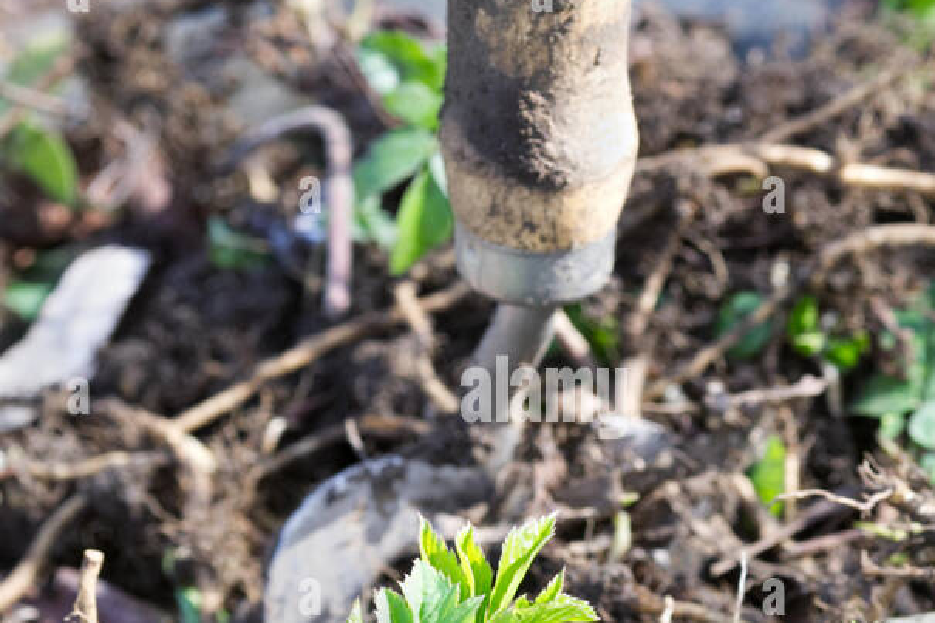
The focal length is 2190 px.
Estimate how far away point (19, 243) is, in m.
0.474
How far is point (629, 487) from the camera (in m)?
0.371
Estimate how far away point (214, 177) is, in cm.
45.8
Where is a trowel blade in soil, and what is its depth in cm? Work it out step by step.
Pixel: (356, 541)
Edge pixels: (265, 620), (448, 464)
Span in the image = √((448 − 265)² + (620 − 464)²) = 240 px
Real span ≈ 4.2 cm
Distance = focal length × real span / span in the image = 2190 × 4.2 / 240 = 38.3 cm
